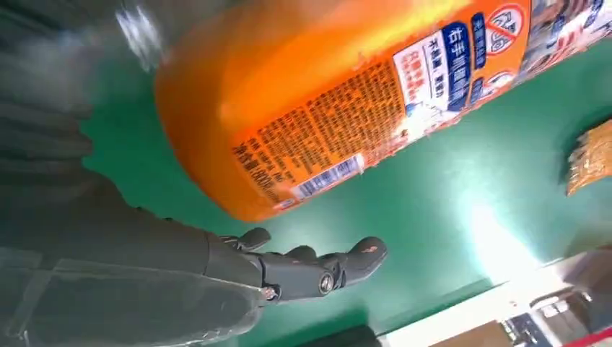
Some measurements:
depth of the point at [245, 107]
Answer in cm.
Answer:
9.3 cm
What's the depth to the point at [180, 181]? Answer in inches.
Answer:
8.1 in
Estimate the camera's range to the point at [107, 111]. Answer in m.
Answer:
0.156 m
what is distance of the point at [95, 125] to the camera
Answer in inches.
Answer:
6.3 in
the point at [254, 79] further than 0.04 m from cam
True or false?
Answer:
True
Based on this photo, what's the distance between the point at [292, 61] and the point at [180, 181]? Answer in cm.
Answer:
14.5 cm
